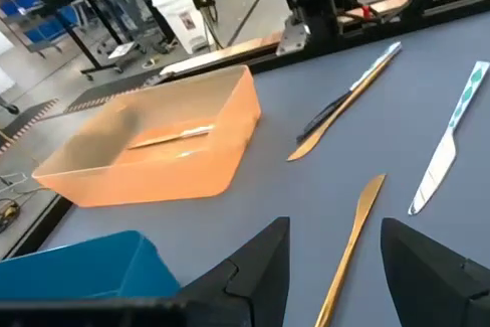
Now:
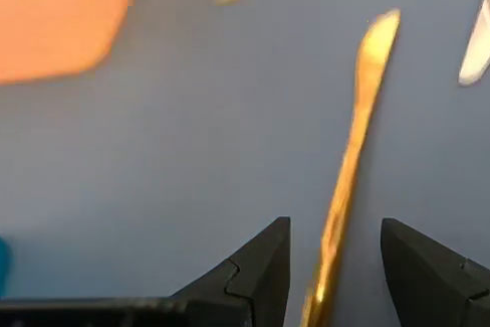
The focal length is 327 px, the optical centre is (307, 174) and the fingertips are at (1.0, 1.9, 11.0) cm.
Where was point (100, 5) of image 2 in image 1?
[228, 163]
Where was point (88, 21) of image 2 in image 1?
[221, 172]
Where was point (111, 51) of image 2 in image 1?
[229, 186]
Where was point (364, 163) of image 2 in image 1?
[355, 255]
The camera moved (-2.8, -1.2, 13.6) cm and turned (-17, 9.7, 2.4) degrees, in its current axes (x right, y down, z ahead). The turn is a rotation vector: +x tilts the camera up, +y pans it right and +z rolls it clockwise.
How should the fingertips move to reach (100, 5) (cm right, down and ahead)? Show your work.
In image 1: (228, 163)
Lens distortion: small
Without the rotation = (228, 163) rotated by (17, -9.7, -2.4) degrees = (157, 63)
Shift in y = 63 - 5 = 58 px
Pixels from centre = 63 - 174 = -111 px
Depth = (focal length * move down - pixels from centre * move ahead) / shift = (327 * (-1.2) - (-111) * 13.6) / 58 = (-392.4 - (-1509.6)) / 58 = 1117.2 / 58 = 19.3 cm
Right of the camera: about -12.4 cm
Down from the camera: about -10.1 cm
Offset = (right, down, depth) - fingertips = (-12.4, -10.1, 19.3) - (1.0, 1.9, 11.0) = (-13.4, -12.0, 8.3) cm
Between the fingers? no
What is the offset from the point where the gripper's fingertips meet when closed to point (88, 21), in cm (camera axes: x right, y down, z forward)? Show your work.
In image 1: (221, 172)
Lens distortion: small
Without the rotation = (221, 172) rotated by (17, -9.7, -2.4) degrees = (150, 74)
Shift in x = 150 - 88 = 62 px
Pixels from centre = 150 - 307 = -157 px
Depth = (focal length * move right - pixels from centre * move ahead) / shift = (327 * (-2.8) - (-157) * 13.6) / 62 = (-915.6 - (-2135.2)) / 62 = 1219.6 / 62 = 19.7 cm
Right of the camera: about -13.4 cm
Down from the camera: about -9.3 cm
Offset = (right, down, depth) - fingertips = (-13.4, -9.3, 19.7) - (1.0, 1.9, 11.0) = (-14.4, -11.2, 8.7) cm
Between the fingers? no
